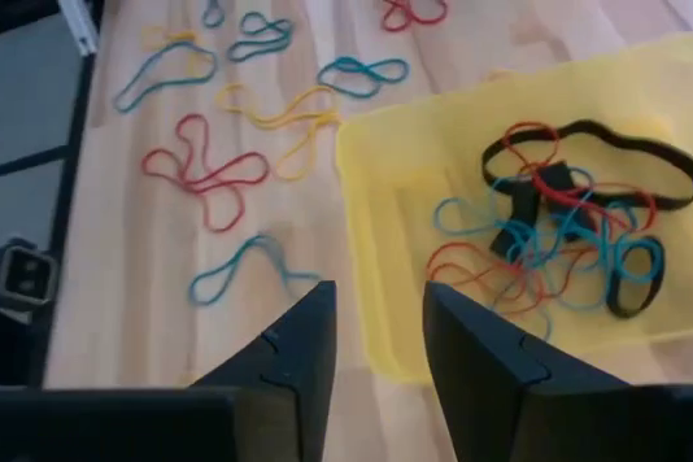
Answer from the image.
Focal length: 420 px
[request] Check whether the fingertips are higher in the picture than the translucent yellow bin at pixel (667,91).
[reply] No
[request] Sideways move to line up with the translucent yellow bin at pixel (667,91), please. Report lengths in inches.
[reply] Right by 8.8 in
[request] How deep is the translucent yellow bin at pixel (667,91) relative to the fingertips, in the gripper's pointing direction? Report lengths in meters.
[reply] 0.228 m
